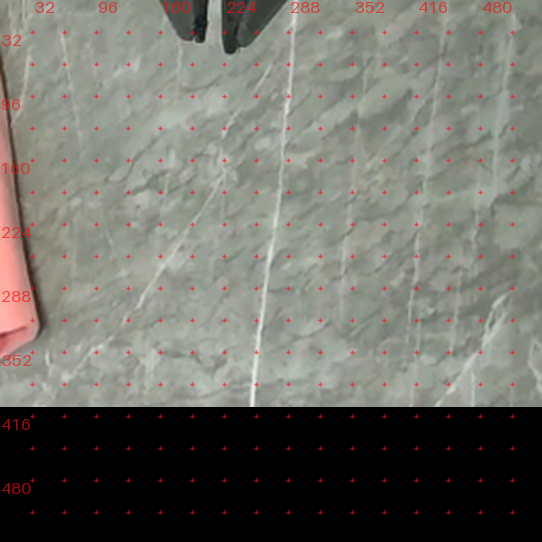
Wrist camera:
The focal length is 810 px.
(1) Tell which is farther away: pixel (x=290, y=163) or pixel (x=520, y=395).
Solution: Pixel (x=290, y=163)
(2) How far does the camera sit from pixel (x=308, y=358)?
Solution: 37 centimetres
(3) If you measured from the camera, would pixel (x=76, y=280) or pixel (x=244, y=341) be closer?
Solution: Pixel (x=244, y=341)
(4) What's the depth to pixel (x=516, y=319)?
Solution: 32 centimetres
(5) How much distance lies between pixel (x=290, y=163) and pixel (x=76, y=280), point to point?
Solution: 16 centimetres
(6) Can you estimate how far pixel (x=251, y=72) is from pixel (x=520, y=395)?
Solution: 19 centimetres
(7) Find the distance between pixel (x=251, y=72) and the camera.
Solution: 40 centimetres
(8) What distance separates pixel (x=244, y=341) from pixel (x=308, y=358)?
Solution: 4 centimetres
